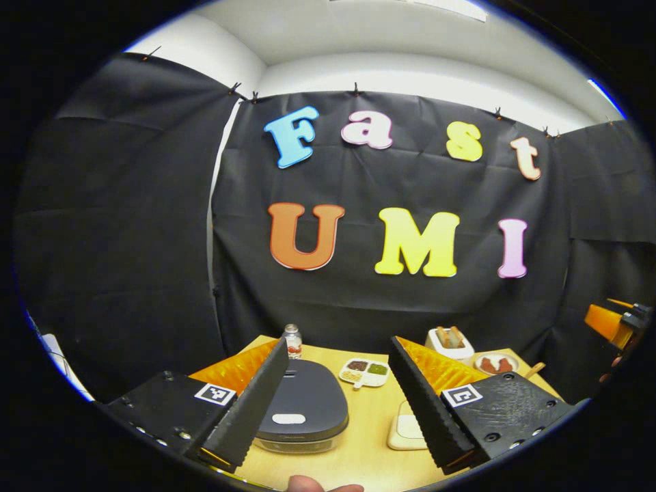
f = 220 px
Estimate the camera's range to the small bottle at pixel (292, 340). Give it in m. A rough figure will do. ~0.57 m
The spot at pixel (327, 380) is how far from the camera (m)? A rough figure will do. ~0.34 m
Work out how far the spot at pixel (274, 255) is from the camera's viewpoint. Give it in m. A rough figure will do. ~0.87 m
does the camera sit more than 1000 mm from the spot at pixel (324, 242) no
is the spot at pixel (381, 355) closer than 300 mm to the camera no
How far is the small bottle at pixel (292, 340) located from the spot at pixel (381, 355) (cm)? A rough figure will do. ~35 cm
